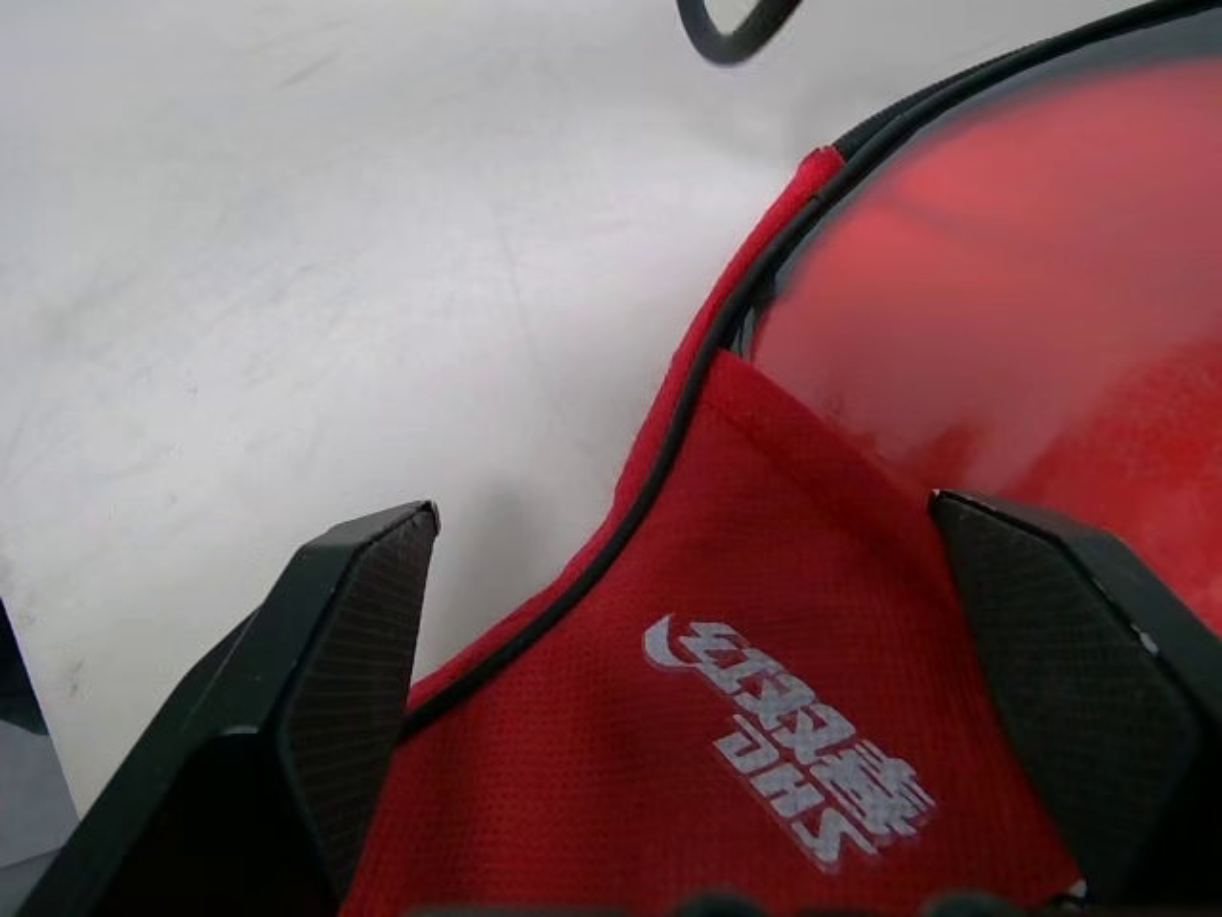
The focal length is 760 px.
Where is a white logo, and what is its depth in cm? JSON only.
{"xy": [825, 778], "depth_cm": 8.9}
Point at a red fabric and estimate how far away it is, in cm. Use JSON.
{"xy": [579, 784], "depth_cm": 9.0}
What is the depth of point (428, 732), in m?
0.096
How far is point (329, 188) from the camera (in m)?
0.177
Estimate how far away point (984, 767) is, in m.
0.086
